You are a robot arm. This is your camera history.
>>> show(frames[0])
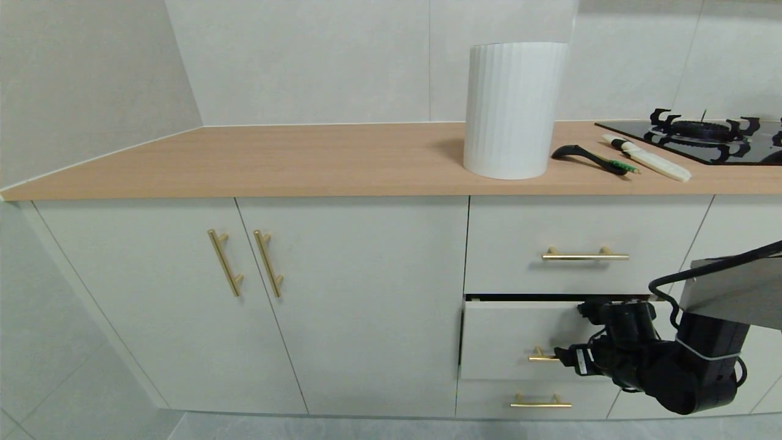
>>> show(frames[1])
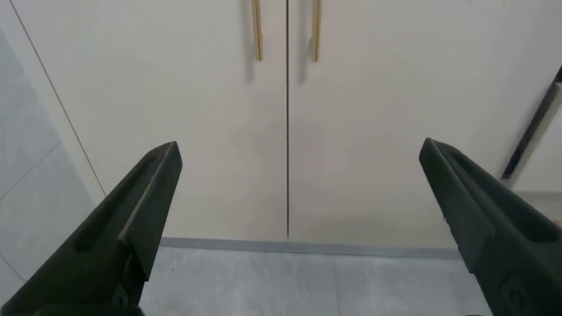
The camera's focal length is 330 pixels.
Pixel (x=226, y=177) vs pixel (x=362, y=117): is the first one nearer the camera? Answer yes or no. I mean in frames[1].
no
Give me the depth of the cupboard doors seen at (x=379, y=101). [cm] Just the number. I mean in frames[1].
52
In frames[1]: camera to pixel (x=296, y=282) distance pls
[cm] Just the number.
78
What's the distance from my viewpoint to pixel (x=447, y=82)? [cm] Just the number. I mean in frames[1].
50
